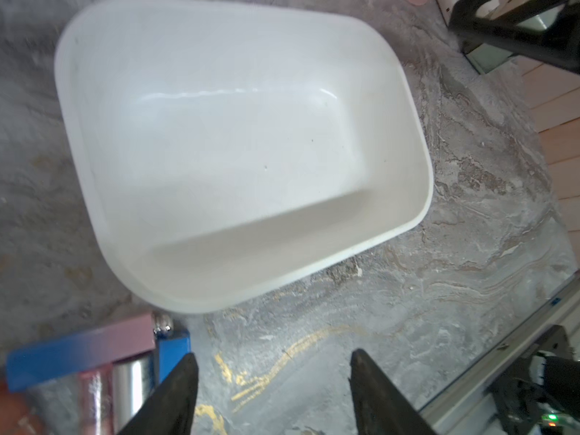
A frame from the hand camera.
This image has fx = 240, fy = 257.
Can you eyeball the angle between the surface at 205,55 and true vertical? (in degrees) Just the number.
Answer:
11
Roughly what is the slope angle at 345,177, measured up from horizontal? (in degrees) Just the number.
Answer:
1
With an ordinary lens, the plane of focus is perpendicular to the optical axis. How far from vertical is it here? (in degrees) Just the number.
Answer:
62
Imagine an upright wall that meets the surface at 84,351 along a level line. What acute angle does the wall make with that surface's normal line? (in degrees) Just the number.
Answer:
2
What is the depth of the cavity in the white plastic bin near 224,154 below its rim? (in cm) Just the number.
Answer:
6.3
